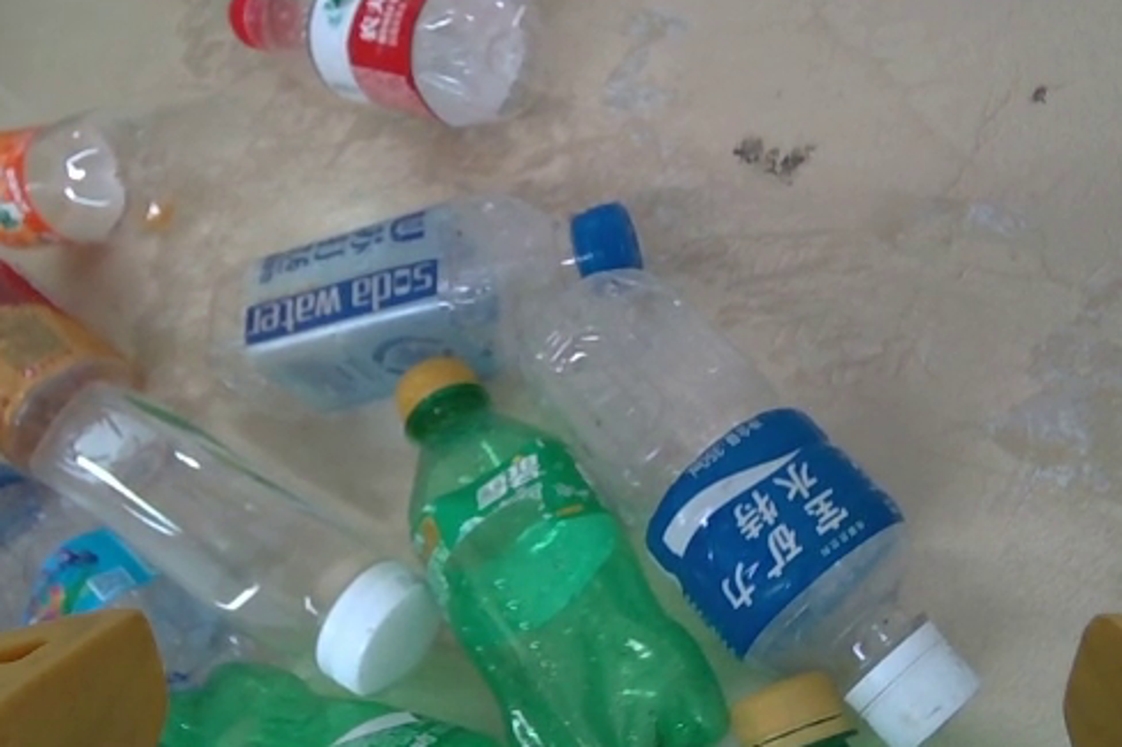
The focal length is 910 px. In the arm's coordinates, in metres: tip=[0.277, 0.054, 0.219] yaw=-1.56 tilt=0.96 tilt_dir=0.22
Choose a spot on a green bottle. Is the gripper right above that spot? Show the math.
Green bottle: at (608, 695)
Where the gripper would land: (790, 727)
Offset right in the image: about -0.047 m
Offset up in the image: about 0.008 m
Image right, in the arm's axes = (cos(yaw), sin(yaw)) = (cos(-1.56), sin(-1.56)) = (0.011, -1.000)
Image up, in the arm's axes = (-sin(yaw), cos(yaw)) = (1.000, 0.011)
Move = offset right * image right + offset up * image up = -0.047 * (0.011, -1.000) + 0.008 * (1.000, 0.011) = (0.007, 0.047) m
Goal = tip + move = (0.277, 0.054) + (0.007, 0.047) = (0.284, 0.101) m
Distance to move = sqrt(0.007^2 + 0.047^2) = 0.048 m
Lined up (within 0.02 m)? 0.048 >= 0.02, so no
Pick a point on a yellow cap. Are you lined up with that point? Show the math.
Yellow cap: at (792, 713)
Where the gripper would land: (790, 727)
Offset right in the image: about 0.001 m
Offset up in the image: about 0.003 m
Image right, in the arm's axes = (cos(yaw), sin(yaw)) = (cos(-1.56), sin(-1.56)) = (0.011, -1.000)
Image up, in the arm's axes = (-sin(yaw), cos(yaw)) = (1.000, 0.011)
Move = offset right * image right + offset up * image up = 0.001 * (0.011, -1.000) + 0.003 * (1.000, 0.011) = (0.003, -0.001) m
Goal = tip + move = (0.277, 0.054) + (0.003, -0.001) = (0.280, 0.053) m
Distance to move = sqrt(0.003^2 + (-0.001)^2) = 0.003 m
Lined up (within 0.02 m)? 0.003 < 0.02, so yes
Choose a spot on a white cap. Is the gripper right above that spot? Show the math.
White cap: at (904, 699)
Where the gripper would land: (790, 727)
Offset right in the image: about 0.029 m
Offset up in the image: about 0.007 m
Image right, in the arm's axes = (cos(yaw), sin(yaw)) = (cos(-1.56), sin(-1.56)) = (0.011, -1.000)
Image up, in the arm's axes = (-sin(yaw), cos(yaw)) = (1.000, 0.011)
Move = offset right * image right + offset up * image up = 0.029 * (0.011, -1.000) + 0.007 * (1.000, 0.011) = (0.007, -0.029) m
Goal = tip + move = (0.277, 0.054) + (0.007, -0.029) = (0.284, 0.025) m
Distance to move = sqrt(0.007^2 + (-0.029)^2) = 0.030 m
Lined up (within 0.02 m)? 0.030 >= 0.02, so no
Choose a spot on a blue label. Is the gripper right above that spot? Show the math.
Blue label: at (773, 504)
Where the gripper would land: (790, 727)
Offset right in the image: about 0.002 m
Offset up in the image: about 0.053 m
Image right, in the arm's axes = (cos(yaw), sin(yaw)) = (cos(-1.56), sin(-1.56)) = (0.011, -1.000)
Image up, in the arm's axes = (-sin(yaw), cos(yaw)) = (1.000, 0.011)
Move = offset right * image right + offset up * image up = 0.002 * (0.011, -1.000) + 0.053 * (1.000, 0.011) = (0.053, -0.001) m
Goal = tip + move = (0.277, 0.054) + (0.053, -0.001) = (0.330, 0.053) m
Distance to move = sqrt(0.053^2 + (-0.001)^2) = 0.053 m
Lined up (within 0.02 m)? 0.053 >= 0.02, so no
